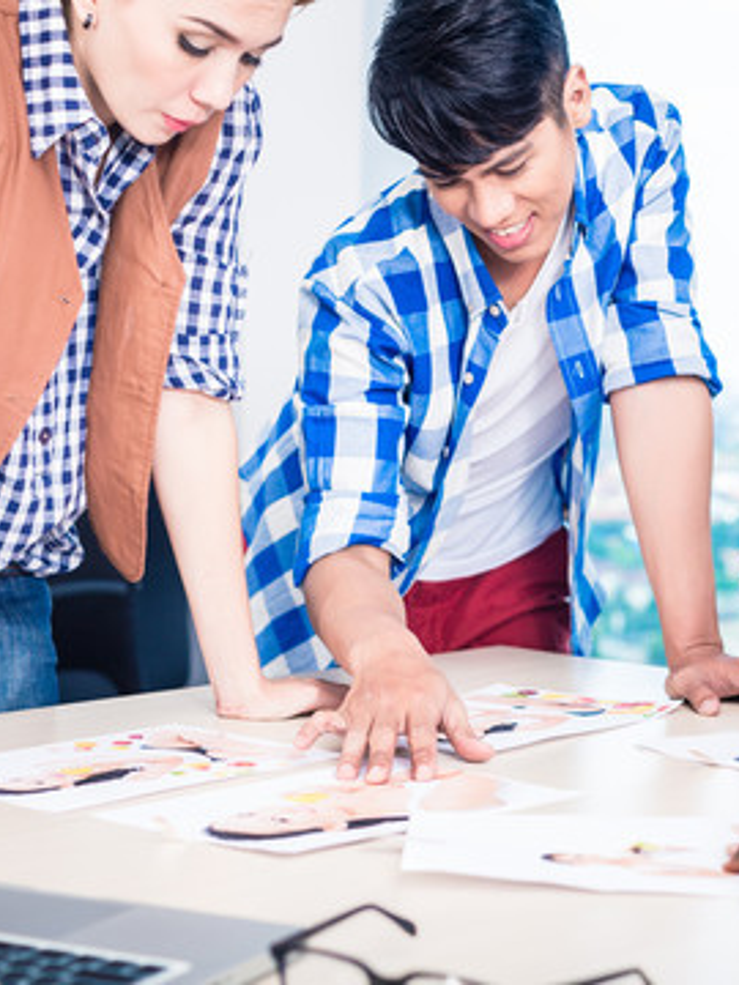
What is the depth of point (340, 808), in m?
1.02
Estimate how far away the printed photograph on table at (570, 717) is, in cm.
136.6
